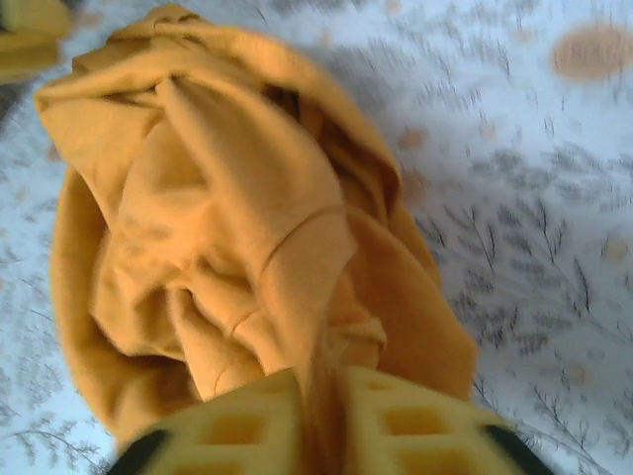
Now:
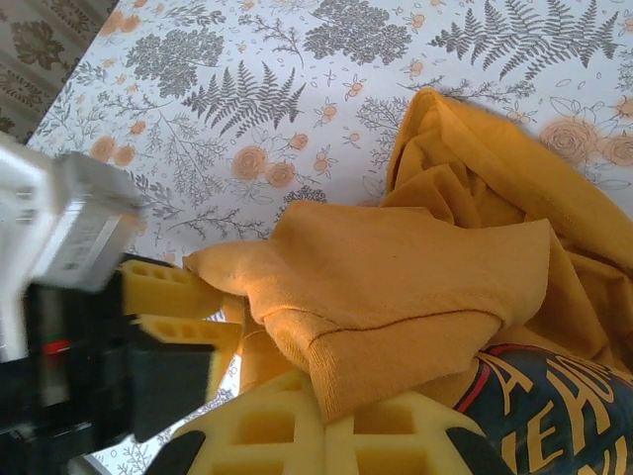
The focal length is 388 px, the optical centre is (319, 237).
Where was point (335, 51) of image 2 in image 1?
[301, 6]
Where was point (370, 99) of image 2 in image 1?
[341, 47]
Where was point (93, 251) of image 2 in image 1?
out of view
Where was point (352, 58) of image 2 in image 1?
[320, 10]
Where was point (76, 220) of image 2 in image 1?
out of view
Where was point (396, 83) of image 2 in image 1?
[370, 26]
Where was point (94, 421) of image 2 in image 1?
out of view
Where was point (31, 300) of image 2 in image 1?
out of view
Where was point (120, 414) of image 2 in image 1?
out of view
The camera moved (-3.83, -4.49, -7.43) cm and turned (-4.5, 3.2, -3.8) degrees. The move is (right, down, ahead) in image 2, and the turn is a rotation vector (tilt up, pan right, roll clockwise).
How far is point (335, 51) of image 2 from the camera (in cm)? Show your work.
In image 1: (301, 6)
Lens distortion: small
Without the rotation = (301, 6) rotated by (4.5, -3.2, 3.8) degrees = (295, -40)
Disparity in y = -40 − 51 = -91 px
Pixels from centre = -40 − 237 = -277 px
Depth = (focal length × move down − pixels from centre × move ahead) / disparity = (388 × (-4.49) − (-277) × (-7.43)) / (-91) = (-1742.12 − 2058.11) / (-91) = -3800.23 / (-91) = 41.8 cm
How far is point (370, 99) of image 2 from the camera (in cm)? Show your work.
In image 1: (341, 47)
Lens distortion: small
Without the rotation = (341, 47) rotated by (4.5, -3.2, 3.8) degrees = (334, 9)
Disparity in y = 9 − 99 = -90 px
Pixels from centre = 9 − 237 = -228 px
Depth = (focal length × move down − pixels from centre × move ahead) / disparity = (388 × (-4.49) − (-228) × (-7.43)) / (-90) = (-1742.12 − 1694.04) / (-90) = -3436.16 / (-90) = 38.2 cm
